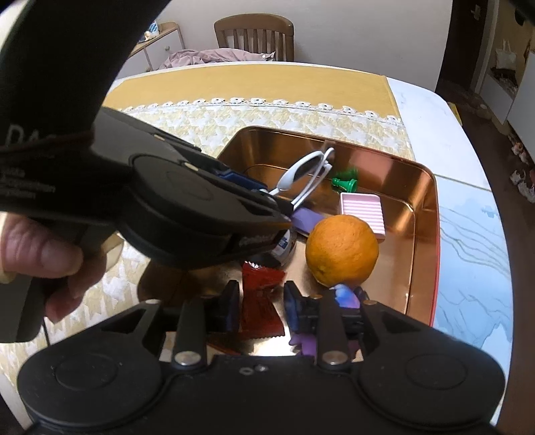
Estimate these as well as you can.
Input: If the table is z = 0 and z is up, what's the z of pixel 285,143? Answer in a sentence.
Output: Pixel 285,143 is 1.9 inches above the table.
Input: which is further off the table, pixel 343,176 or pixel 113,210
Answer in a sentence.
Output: Of pixel 343,176 and pixel 113,210, pixel 113,210 is higher.
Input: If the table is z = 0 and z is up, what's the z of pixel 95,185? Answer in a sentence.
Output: Pixel 95,185 is 6.3 inches above the table.
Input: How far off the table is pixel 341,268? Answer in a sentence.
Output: Pixel 341,268 is 2.1 inches above the table.
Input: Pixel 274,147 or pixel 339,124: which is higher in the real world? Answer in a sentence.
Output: Of pixel 274,147 and pixel 339,124, pixel 274,147 is higher.
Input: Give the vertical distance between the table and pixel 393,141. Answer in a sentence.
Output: Relative to the table, the height of pixel 393,141 is 0.0 inches.
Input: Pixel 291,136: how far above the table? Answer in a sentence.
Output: Pixel 291,136 is 2.3 inches above the table.
